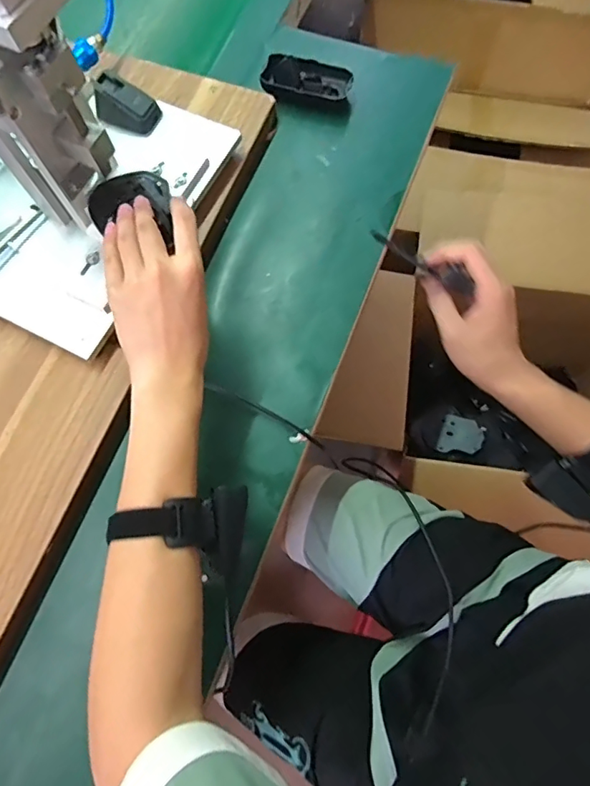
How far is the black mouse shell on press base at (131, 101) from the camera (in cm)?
54.2
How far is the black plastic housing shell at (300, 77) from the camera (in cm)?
60.9
